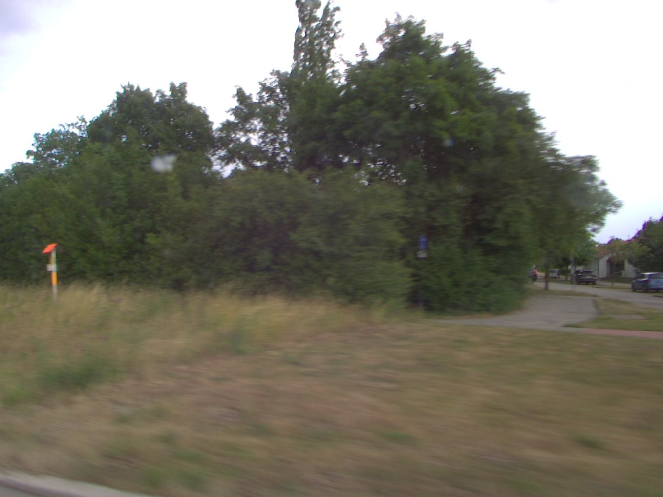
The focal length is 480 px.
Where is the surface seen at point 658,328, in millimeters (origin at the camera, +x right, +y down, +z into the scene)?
(9340, 2224, 14853)

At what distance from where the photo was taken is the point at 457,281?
18.3 metres

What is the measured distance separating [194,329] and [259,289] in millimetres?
6390

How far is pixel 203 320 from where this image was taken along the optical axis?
333 inches

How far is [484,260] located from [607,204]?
50.0ft

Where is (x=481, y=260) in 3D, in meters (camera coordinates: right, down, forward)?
(5.62, 0.45, 18.88)

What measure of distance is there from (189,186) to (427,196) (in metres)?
9.17

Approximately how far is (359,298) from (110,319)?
22.6ft

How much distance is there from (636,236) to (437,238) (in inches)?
2077

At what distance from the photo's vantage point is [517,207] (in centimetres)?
1795

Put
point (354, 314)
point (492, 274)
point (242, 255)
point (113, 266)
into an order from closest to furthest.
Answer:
point (354, 314)
point (242, 255)
point (113, 266)
point (492, 274)

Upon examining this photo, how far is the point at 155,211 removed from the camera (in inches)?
716

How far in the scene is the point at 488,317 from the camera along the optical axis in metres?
18.4

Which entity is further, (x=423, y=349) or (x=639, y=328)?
(x=639, y=328)

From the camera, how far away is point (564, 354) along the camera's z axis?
8.03m

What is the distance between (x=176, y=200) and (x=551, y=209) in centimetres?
1347

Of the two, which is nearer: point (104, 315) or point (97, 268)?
point (104, 315)

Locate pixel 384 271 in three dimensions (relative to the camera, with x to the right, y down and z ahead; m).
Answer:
(1.44, 0.63, 13.52)

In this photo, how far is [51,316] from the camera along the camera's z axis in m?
9.76

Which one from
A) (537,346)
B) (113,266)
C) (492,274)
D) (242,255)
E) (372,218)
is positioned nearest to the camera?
(537,346)

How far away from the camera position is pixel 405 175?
19172 mm

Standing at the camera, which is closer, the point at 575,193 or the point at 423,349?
the point at 423,349

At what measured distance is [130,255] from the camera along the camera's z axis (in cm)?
1806
